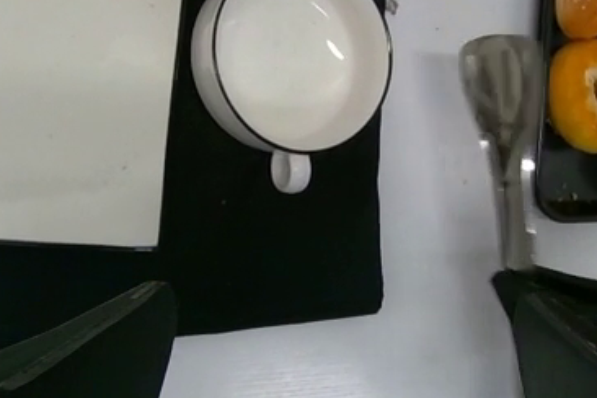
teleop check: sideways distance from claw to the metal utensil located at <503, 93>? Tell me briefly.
Approximately 9.2 cm to the right.
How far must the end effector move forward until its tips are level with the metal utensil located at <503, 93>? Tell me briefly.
Looks like 24.9 cm.
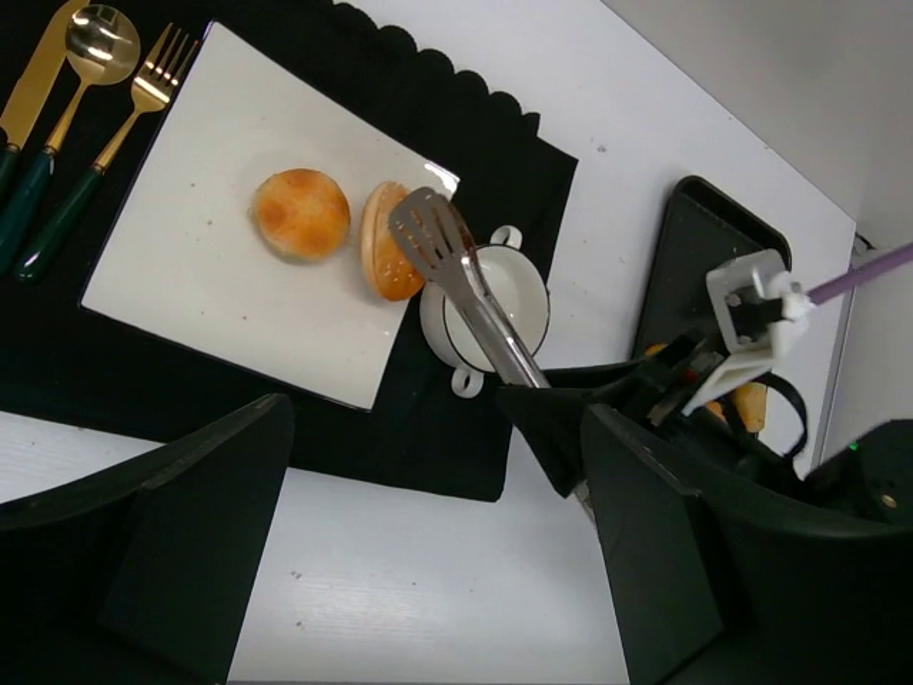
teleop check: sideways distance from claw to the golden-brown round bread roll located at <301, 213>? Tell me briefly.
Approximately 10.3 cm to the left.
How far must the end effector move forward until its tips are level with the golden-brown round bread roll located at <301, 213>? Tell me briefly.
Looks like 23.5 cm.
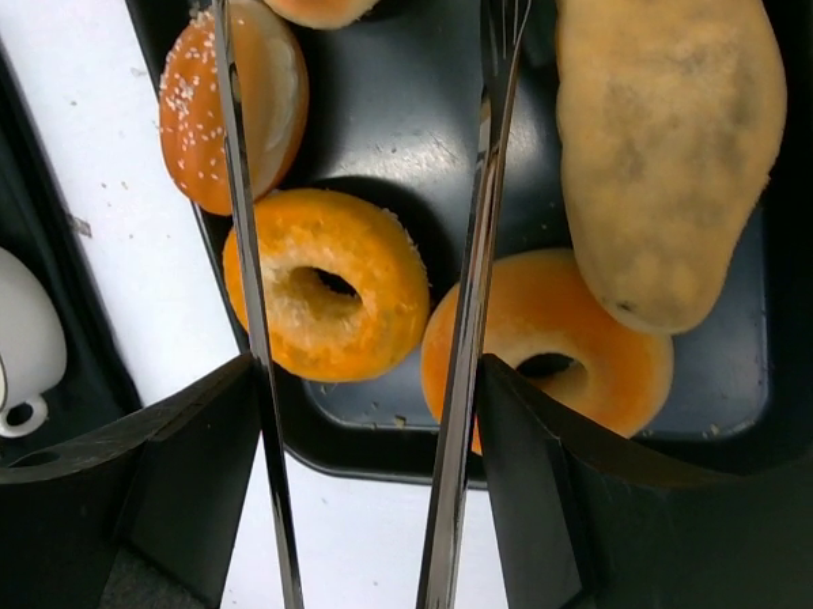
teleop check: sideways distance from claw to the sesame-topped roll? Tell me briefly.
Approximately 6.6 cm to the left.
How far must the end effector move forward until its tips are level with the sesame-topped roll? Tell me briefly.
Looks like 9.4 cm.
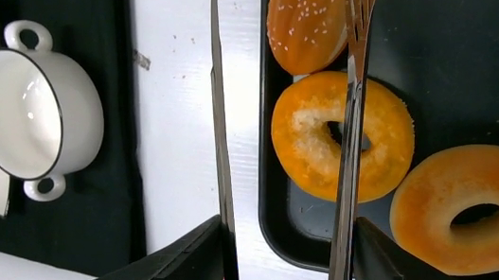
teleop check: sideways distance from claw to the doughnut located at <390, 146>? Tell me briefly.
Approximately 5.9 cm to the right.
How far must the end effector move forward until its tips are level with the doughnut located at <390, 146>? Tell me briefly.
Looks like 8.0 cm.
